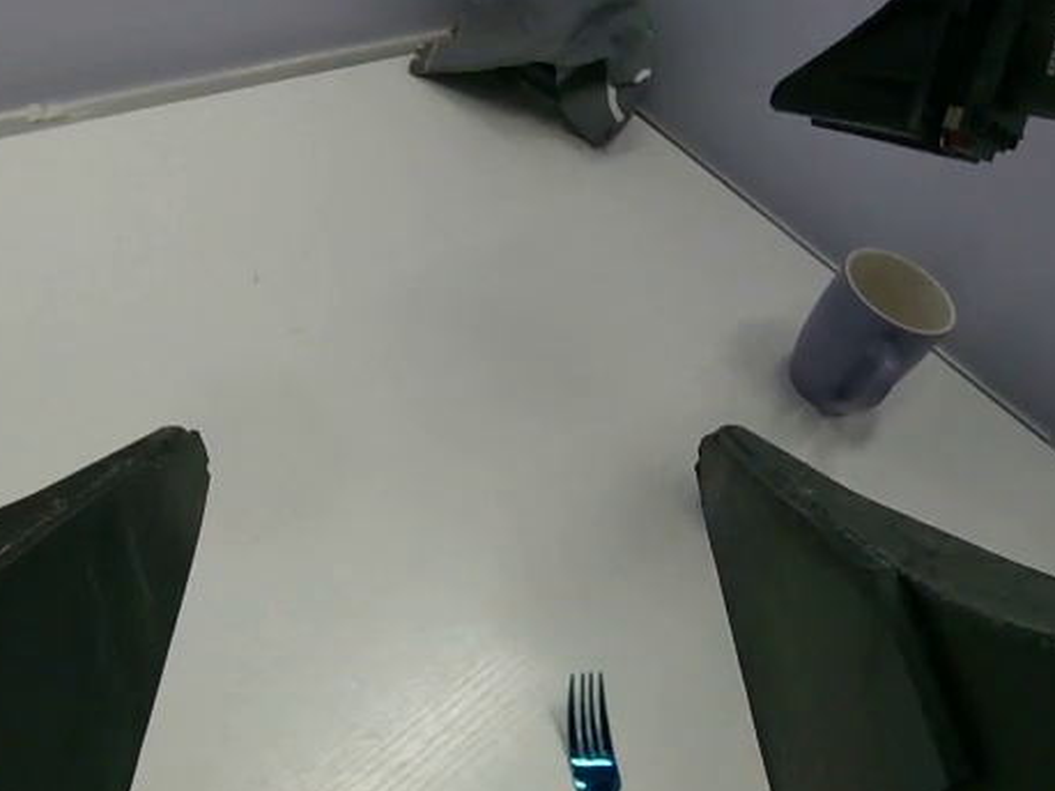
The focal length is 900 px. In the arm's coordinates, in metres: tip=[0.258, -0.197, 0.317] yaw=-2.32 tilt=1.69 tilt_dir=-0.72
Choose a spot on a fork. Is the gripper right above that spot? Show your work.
Fork: at (601, 776)
Going straight down, the gripper lands: below the picture
Offset right in the picture: about 0.145 m
Offset up in the picture: about 0.069 m
Picture right, in the arm's axes = (cos(yaw), sin(yaw)) = (cos(-2.32), sin(-2.32)) = (-0.681, -0.732)
Picture up, in the arm's axes = (-sin(yaw), cos(yaw)) = (0.732, -0.681)
Move = offset right * picture right + offset up * picture up = 0.145 * (-0.681, -0.732) + 0.069 * (0.732, -0.681) = (-0.048, -0.153) m
Goal = tip + move = (0.258, -0.197) + (-0.048, -0.153) = (0.210, -0.350) m
Length of the move = sqrt((-0.048)^2 + (-0.153)^2) = 0.160 m
Lined up (within 0.02 m)? 0.160 >= 0.02, so no
